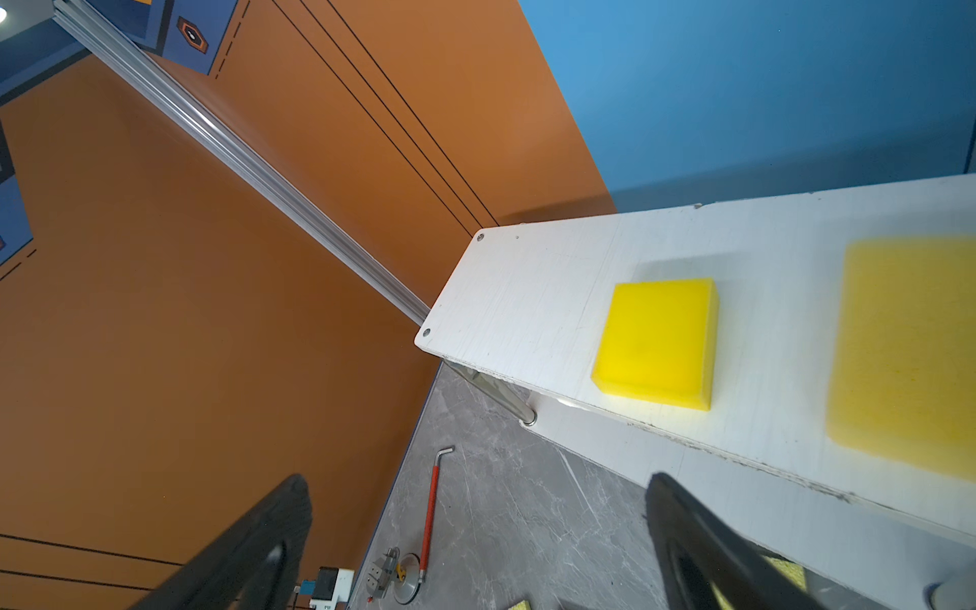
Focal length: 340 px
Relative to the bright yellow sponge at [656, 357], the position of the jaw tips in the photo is lower.
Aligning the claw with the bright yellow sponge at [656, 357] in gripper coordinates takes 12.1 cm to the right and 5.1 cm down.
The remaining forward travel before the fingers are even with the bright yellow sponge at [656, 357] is 13.2 cm.
